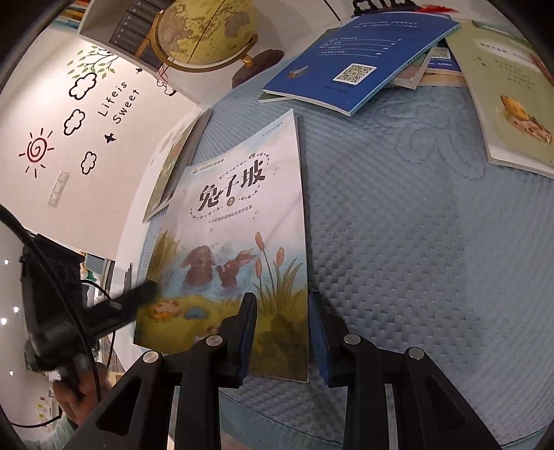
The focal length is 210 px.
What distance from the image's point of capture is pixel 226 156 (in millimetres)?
236

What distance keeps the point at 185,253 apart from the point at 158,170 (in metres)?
0.44

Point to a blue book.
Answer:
(360, 58)

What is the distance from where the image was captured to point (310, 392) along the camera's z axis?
0.330 feet

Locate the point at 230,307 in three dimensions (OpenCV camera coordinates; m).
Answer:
(-0.035, 0.046, 0.147)

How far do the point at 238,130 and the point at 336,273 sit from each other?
8.87 inches

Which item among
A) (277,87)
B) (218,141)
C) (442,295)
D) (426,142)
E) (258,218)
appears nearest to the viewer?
(442,295)

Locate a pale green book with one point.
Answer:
[509, 93]

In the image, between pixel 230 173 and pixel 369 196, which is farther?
pixel 230 173

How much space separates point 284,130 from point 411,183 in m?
0.13

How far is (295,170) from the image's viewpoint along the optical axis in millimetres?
160

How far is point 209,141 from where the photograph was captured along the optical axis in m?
0.30

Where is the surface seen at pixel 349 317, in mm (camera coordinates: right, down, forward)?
(38, 39, 105)

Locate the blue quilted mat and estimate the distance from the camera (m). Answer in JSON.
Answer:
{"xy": [415, 225], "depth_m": 0.097}

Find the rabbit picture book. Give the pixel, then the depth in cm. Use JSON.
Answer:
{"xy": [242, 207], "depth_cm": 18.1}

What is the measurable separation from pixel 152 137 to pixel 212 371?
1.98 meters

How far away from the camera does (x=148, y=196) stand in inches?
18.76

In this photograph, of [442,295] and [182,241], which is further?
[182,241]

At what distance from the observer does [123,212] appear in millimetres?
1295

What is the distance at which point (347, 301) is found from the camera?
0.356 ft

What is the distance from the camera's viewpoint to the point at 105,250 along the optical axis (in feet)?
3.94

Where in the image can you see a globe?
(207, 31)
